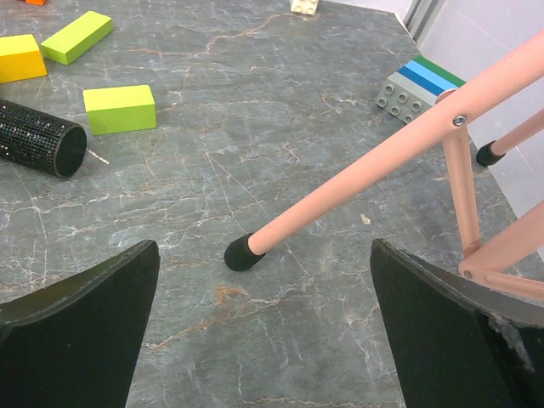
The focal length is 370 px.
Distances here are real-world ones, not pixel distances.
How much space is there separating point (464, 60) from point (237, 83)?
0.296 metres

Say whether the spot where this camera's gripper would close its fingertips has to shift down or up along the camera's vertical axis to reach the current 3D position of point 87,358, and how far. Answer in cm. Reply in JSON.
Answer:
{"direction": "down", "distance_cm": 2.1}

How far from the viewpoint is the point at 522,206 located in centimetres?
34.0

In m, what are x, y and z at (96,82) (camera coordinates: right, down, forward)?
(-0.155, -0.107, 0.320)

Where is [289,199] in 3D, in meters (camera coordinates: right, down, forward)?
(0.013, -0.004, 0.284)

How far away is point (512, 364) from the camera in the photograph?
0.211ft

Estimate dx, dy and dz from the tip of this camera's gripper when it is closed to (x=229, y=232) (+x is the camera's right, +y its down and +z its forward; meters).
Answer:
(-0.027, 0.002, 0.107)

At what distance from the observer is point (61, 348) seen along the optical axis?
79 mm

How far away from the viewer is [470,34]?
45.0 cm

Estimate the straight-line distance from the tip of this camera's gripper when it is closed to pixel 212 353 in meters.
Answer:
0.093

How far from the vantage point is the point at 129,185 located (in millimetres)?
263

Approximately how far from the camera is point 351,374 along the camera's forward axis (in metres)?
0.214

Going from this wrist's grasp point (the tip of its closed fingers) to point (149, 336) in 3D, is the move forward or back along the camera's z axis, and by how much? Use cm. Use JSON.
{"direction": "forward", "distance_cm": 5.5}

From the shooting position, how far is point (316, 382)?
208 mm

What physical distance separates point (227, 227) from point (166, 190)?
0.174 ft

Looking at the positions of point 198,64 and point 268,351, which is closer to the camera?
point 268,351

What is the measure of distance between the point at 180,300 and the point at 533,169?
1.085ft

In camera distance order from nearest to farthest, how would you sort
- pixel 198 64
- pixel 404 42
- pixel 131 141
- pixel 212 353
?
pixel 212 353, pixel 131 141, pixel 198 64, pixel 404 42

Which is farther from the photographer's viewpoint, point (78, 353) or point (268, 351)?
point (268, 351)

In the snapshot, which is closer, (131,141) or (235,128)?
(131,141)

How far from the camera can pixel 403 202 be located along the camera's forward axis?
1.009 feet

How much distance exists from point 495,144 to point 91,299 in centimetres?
35.8

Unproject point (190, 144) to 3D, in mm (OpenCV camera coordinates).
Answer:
(-66, -49, 299)

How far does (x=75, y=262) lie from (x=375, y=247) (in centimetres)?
17.8

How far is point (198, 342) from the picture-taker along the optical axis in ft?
0.682

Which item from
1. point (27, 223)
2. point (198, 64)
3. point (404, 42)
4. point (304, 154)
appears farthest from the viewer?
point (404, 42)

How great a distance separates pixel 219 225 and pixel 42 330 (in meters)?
0.186
